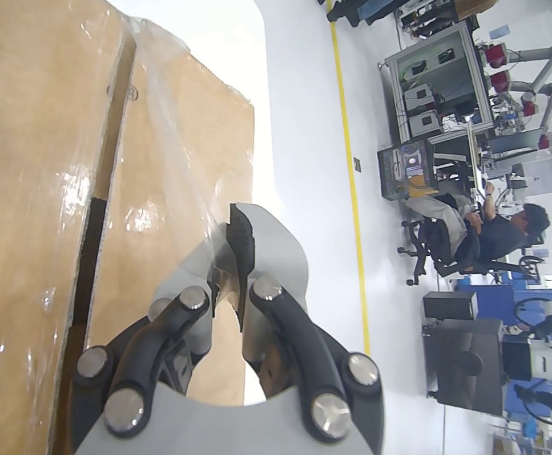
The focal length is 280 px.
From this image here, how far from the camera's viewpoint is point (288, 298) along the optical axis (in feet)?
0.279

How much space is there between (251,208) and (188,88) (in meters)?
0.132

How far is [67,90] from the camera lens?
0.412ft

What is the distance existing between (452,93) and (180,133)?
4.036 metres

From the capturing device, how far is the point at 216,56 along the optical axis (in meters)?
0.453

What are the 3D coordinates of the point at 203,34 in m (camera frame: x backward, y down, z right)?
(-0.437, -0.328, -0.123)

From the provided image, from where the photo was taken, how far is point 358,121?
2706 millimetres

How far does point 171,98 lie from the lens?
0.177 metres

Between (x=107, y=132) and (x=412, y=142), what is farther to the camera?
(x=412, y=142)

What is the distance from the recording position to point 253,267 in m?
0.096

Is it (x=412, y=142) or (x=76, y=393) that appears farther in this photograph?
(x=412, y=142)

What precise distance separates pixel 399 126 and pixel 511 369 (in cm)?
291.9

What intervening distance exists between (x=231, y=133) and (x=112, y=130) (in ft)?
0.325

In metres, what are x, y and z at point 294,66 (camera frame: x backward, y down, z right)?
(-1.915, -1.128, 0.122)

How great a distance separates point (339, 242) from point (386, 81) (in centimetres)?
259.9

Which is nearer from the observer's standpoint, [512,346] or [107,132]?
[107,132]

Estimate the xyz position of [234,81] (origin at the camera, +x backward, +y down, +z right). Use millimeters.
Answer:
(-480, -264, -77)

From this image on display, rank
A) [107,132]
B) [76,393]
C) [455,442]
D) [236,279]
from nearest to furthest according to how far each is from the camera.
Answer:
1. [76,393]
2. [236,279]
3. [107,132]
4. [455,442]

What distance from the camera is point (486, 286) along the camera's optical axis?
12.877ft

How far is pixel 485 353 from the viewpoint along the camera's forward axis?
3.053 meters

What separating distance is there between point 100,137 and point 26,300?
0.090 m

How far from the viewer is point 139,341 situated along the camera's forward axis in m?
0.066

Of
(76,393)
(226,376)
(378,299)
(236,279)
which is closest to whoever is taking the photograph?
(76,393)
